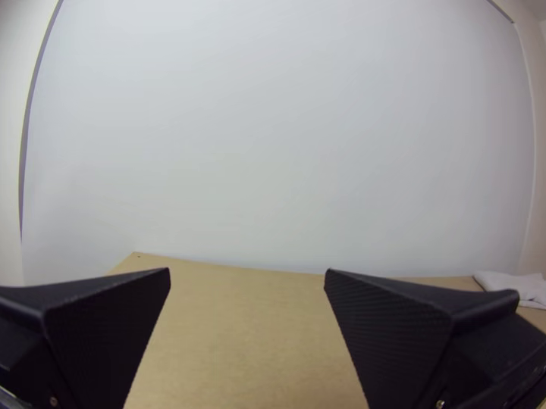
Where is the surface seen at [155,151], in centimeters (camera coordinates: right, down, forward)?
(-25.3, -11.8, 52.4)

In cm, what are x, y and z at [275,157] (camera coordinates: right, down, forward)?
(0.6, -10.2, 56.0)

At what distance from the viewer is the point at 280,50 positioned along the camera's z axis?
0.531m

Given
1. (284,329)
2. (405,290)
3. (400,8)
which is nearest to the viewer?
(405,290)

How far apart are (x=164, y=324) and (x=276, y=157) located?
39.8 centimetres

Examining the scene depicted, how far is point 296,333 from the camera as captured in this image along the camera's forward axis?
1.133ft

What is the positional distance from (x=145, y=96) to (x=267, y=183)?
0.341 m

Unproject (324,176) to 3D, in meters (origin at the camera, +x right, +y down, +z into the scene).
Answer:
(0.117, -0.062, 0.581)

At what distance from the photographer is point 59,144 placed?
485 mm

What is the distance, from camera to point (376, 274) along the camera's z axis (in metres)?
0.632

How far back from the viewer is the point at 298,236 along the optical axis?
1.936 ft

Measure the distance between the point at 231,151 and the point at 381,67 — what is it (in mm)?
443

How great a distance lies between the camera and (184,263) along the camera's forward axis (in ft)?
1.760

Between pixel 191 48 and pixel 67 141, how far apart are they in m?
0.381

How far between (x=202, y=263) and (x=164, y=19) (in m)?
0.604

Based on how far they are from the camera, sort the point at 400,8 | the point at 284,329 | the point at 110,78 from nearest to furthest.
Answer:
the point at 284,329 → the point at 110,78 → the point at 400,8

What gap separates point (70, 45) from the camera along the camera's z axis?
1.478 ft

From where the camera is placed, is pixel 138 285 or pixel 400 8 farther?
pixel 400 8

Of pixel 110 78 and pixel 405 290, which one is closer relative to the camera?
pixel 405 290

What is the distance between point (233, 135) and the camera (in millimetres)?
543

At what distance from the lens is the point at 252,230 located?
57.4cm

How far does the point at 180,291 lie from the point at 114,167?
0.327 m

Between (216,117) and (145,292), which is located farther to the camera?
(216,117)
